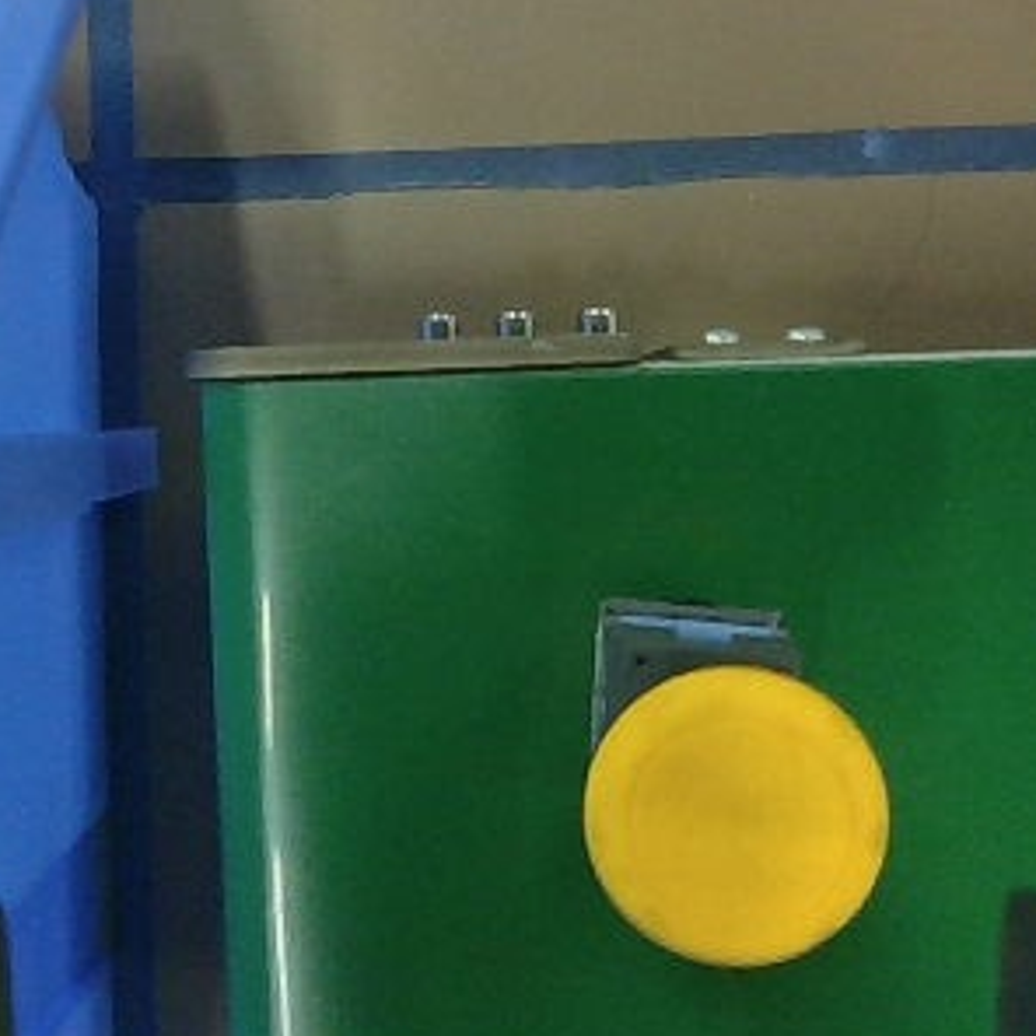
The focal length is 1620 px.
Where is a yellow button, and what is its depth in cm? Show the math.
Position in the image: (733, 799)
Edges: (586, 815), (887, 815)
Apparent size = 887 - 586 = 301 px
True size ≈ 4.8 cm
Distance from the camera = focal length × true size / apparent size = 1620 × 4.8 / 301 = 25.8 cm
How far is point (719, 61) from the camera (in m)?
0.35
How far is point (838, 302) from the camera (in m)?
0.35
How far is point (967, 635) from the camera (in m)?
0.27
